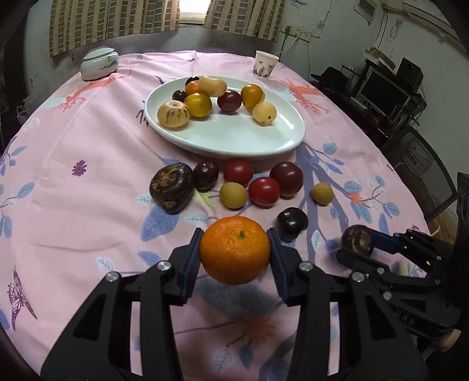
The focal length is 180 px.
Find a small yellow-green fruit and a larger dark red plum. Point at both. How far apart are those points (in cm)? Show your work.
Small yellow-green fruit: at (232, 195), depth ≈ 17.0 cm
Larger dark red plum: at (286, 178), depth ≈ 18.7 cm
Difference across the image ≈ 6.0 cm
Depth difference = 18.7 − 17.0 = 1.7 cm
Distance = √(difference across the image² + depth difference²) = √(6.0² + 1.7²) = 6.2 cm
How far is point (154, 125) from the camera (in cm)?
18.8
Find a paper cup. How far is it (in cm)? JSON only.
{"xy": [264, 65], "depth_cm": 43.3}
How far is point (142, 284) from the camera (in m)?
0.061
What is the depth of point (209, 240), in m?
0.100
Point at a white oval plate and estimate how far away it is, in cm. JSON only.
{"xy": [234, 137], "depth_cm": 24.8}
